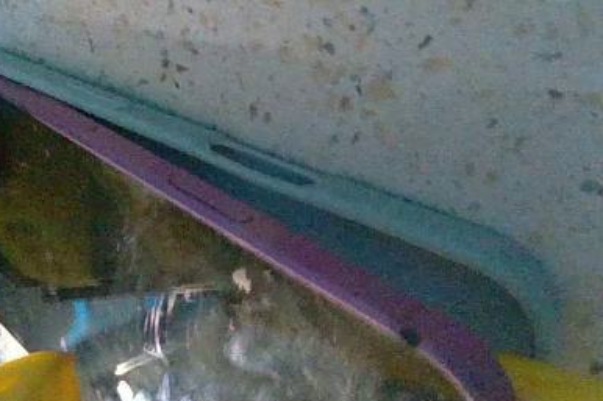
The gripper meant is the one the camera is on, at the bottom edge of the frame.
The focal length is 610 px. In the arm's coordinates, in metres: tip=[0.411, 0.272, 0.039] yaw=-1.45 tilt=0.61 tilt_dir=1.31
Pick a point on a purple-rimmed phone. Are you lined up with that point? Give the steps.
Purple-rimmed phone: at (271, 322)
Where the gripper would land, going straight down: (285, 364)
Error right in the image ≈ -0.003 m
Error up in the image ≈ 0.006 m
Image right, in the arm's axes = (cos(yaw), sin(yaw)) = (cos(-1.45), sin(-1.45)) = (0.121, -0.993)
Image up, in the arm's axes = (-sin(yaw), cos(yaw)) = (0.993, 0.121)
Move = error right · image right + error up · image up = -0.003 · (0.121, -0.993) + 0.006 · (0.993, 0.121) = (0.006, 0.004) m
Goal = tip + move = (0.411, 0.272) + (0.006, 0.004) = (0.417, 0.276) m
Distance to move = √(0.006² + 0.004²) = 0.007 m
Lined up (within 0.02 m)? 0.007 < 0.02, so yes
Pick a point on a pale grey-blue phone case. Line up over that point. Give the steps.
Pale grey-blue phone case: at (396, 228)
Where the gripper would land, going straight down: (285, 364)
Error right in the image ≈ 0.013 m
Error up in the image ≈ 0.021 m
Image right, in the arm's axes = (cos(yaw), sin(yaw)) = (cos(-1.45), sin(-1.45)) = (0.121, -0.993)
Image up, in the arm's axes = (-sin(yaw), cos(yaw)) = (0.993, 0.121)
Move = error right · image right + error up · image up = 0.013 · (0.121, -0.993) + 0.021 · (0.993, 0.121) = (0.022, -0.010) m
Goal = tip + move = (0.411, 0.272) + (0.022, -0.010) = (0.433, 0.262) m
Distance to move = √(0.022² + (-0.010)²) = 0.024 m
Lined up before the move (within 0.02 m)? 0.024 ≥ 0.02, so no
